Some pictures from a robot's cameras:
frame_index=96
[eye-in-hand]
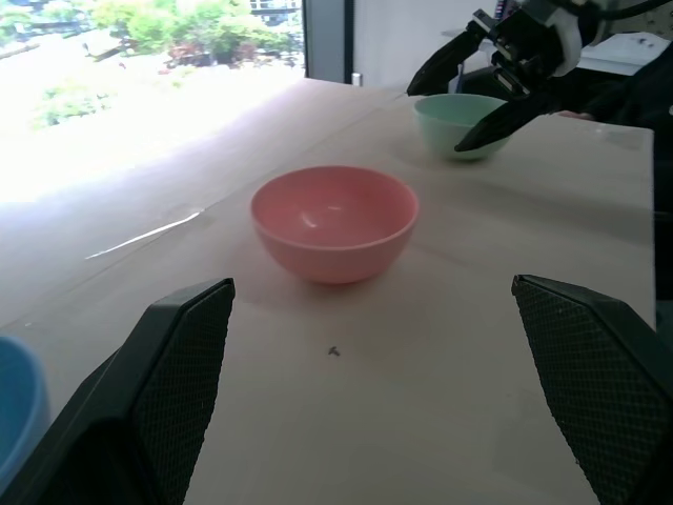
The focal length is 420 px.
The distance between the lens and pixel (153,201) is 41 cm.
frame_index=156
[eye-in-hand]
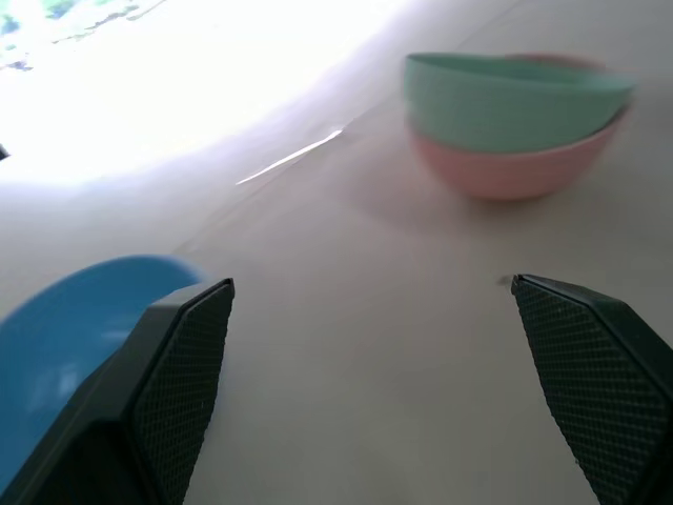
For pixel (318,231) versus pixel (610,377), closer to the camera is pixel (610,377).
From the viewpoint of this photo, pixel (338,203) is 31 cm away.
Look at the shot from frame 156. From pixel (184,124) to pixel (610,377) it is 50 cm.
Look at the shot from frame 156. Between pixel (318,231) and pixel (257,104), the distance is 26 cm.
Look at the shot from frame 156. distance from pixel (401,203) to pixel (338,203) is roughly 5 cm
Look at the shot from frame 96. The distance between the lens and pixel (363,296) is 29 cm.
